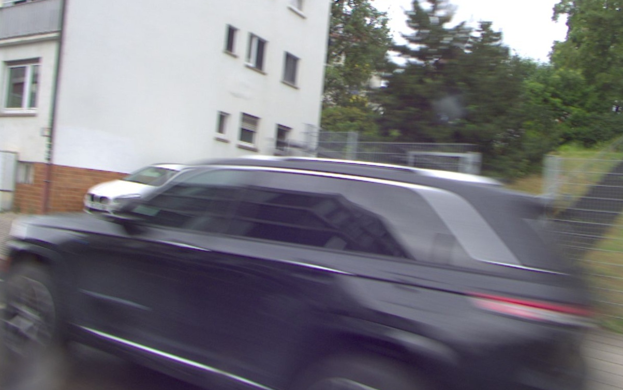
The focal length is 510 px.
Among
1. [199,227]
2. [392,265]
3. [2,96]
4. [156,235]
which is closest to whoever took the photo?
[392,265]

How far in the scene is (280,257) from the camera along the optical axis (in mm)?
2961

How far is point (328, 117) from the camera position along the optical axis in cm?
2962

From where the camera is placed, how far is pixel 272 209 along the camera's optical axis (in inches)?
121

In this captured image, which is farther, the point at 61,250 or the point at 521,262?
the point at 61,250

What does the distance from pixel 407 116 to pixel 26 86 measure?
389 inches

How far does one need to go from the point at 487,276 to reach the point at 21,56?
14566 mm

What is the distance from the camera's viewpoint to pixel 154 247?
3.42m

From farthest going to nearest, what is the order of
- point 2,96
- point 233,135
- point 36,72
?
point 233,135
point 36,72
point 2,96

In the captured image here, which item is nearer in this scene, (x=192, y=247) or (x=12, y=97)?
(x=192, y=247)

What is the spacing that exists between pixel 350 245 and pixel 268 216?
607 mm

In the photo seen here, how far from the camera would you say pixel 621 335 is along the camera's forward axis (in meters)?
7.32

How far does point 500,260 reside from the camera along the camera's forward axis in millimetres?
2420

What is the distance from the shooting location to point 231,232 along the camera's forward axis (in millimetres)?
3199

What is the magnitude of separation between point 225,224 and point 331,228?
74 cm

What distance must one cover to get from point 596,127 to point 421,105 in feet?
81.1

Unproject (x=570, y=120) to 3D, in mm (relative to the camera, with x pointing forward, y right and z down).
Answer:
(33583, 17244, -4720)

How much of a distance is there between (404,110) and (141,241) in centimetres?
953

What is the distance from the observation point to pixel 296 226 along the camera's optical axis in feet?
9.91

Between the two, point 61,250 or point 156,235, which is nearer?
point 156,235

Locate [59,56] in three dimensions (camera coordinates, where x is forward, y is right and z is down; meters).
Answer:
(12.54, -6.05, -3.21)

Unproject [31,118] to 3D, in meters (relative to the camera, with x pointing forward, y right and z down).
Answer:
(13.22, -7.10, -1.86)

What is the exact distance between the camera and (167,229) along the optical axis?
135 inches
